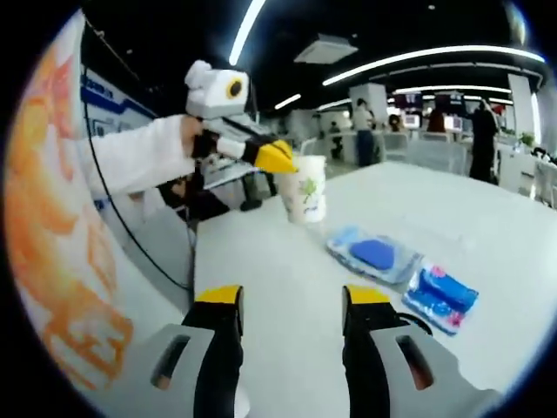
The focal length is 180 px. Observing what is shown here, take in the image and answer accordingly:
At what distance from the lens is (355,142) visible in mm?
3839

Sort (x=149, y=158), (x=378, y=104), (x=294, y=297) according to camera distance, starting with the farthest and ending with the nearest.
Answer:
(x=378, y=104) → (x=294, y=297) → (x=149, y=158)

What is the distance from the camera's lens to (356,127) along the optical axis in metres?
3.428

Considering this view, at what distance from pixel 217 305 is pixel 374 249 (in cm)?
35.9

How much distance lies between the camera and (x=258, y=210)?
73.3 centimetres

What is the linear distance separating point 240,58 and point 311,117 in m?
2.615

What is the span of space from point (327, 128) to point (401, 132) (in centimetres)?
279.8

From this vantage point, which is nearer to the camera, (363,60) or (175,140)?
(175,140)

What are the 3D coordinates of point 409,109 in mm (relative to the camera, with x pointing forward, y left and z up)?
(2656, -2345, 1838)

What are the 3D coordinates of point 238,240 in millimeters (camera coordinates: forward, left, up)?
(535, 152, -111)

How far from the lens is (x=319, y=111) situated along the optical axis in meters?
4.577

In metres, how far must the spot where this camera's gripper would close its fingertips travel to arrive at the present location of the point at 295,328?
0.181

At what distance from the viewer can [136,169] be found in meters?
0.201

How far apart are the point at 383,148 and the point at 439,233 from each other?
8.494 ft

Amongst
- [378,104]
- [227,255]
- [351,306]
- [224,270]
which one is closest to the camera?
[351,306]

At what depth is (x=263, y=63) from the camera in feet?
9.839

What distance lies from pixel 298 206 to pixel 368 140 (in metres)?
3.704

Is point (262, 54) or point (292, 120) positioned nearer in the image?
point (262, 54)

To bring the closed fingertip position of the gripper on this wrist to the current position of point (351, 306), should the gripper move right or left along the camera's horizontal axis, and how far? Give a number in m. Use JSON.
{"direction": "right", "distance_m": 0.020}

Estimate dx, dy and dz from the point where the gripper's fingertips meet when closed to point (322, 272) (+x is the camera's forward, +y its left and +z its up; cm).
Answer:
(22.4, -5.8, -8.3)

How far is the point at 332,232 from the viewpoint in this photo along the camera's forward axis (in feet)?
1.578

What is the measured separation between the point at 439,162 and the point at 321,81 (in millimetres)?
4602

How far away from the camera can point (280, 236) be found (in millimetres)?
515

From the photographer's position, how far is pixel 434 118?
5.433ft

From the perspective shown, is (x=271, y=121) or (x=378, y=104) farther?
(x=271, y=121)

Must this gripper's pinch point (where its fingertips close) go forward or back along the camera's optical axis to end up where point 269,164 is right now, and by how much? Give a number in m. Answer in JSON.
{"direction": "forward", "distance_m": 0.075}

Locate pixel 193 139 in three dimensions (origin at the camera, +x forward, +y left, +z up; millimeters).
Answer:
(229, 136, 93)
